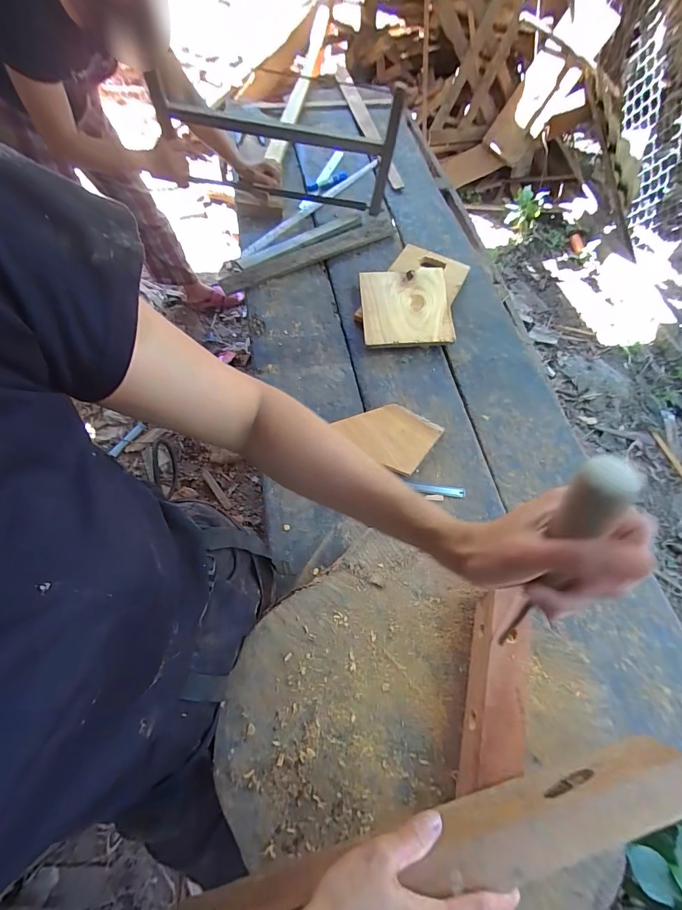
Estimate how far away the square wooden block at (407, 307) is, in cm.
91.4
